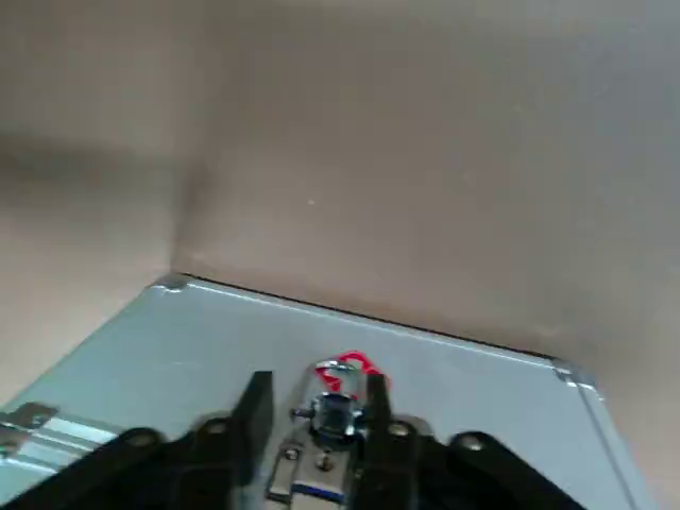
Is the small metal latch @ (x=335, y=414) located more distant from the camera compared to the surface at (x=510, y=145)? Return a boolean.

false

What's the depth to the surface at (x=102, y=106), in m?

0.215 metres

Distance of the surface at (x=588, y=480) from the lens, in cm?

17.1 centimetres

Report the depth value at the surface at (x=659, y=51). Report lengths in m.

0.161 metres

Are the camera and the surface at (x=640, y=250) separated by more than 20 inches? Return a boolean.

false

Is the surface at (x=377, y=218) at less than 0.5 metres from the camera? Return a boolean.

true

